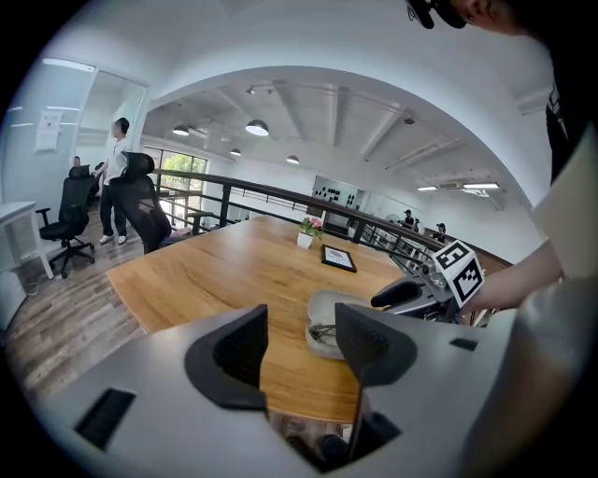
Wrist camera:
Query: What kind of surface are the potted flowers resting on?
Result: They are resting on a wooden tabletop.
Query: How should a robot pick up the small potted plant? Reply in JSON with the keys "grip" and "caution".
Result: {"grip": "hold the white pot gently around its sides", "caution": "keep it upright and avoid squeezing the flowers"}
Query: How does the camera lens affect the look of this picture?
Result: The wide fisheye lens bends straight lines and leaves dark, rounded corners.
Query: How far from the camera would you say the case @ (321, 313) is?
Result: It's 27cm away.
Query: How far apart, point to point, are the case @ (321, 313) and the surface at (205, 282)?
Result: Looks like 27cm.
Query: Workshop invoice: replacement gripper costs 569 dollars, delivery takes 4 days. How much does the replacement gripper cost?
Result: 569 dollars
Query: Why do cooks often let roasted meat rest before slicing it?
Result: Resting helps the meat keep more of its juices when it is cut.
